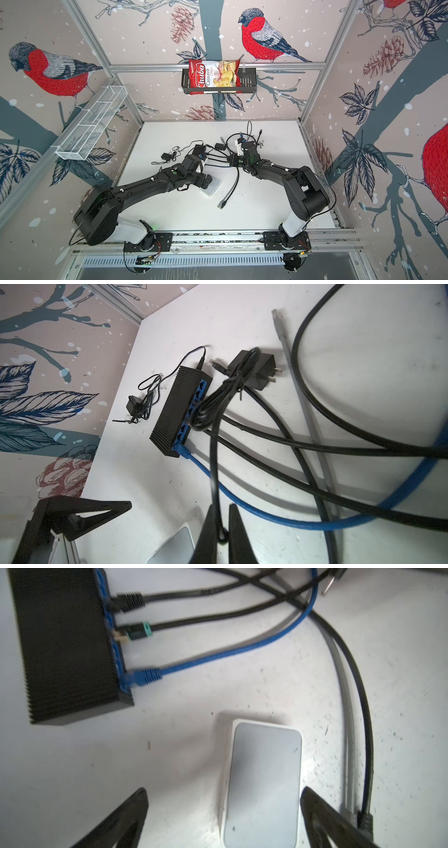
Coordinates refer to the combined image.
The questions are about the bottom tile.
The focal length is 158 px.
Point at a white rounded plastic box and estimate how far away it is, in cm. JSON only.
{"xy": [263, 781], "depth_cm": 14.1}
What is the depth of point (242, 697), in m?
0.169
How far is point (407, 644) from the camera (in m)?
0.203
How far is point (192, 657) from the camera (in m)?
0.168
